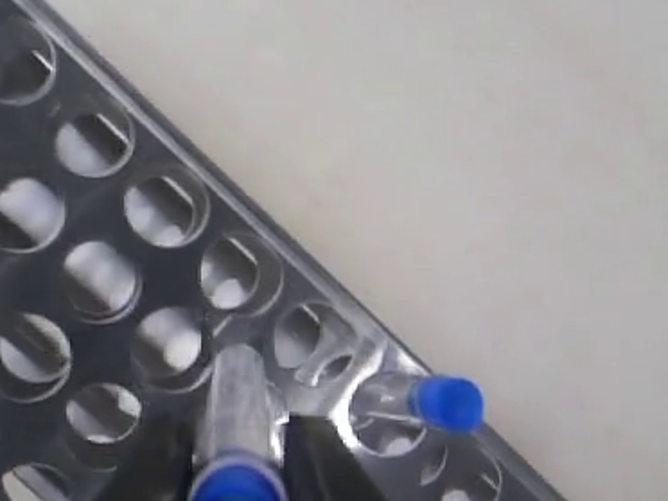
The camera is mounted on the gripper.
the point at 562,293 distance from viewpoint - 343mm
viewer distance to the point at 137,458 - 100mm
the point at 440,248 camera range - 333mm
